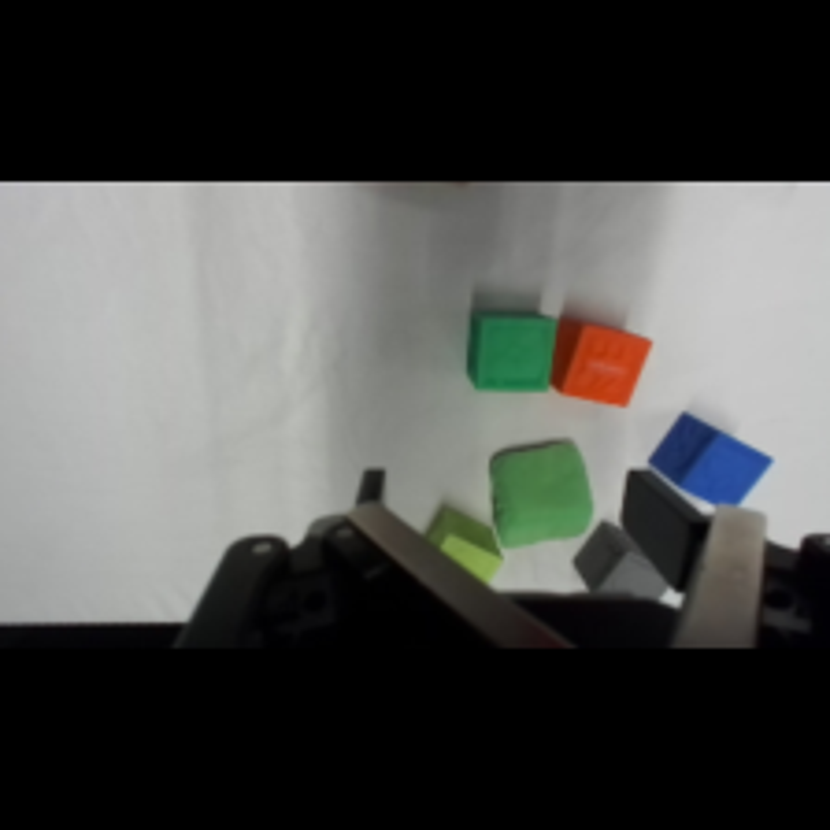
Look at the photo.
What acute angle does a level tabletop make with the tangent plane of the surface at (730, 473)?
~4°
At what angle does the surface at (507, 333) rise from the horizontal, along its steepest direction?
~4°
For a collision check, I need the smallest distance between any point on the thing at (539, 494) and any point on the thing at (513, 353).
~7.1 centimetres
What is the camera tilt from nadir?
~18°
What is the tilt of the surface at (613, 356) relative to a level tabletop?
~2°
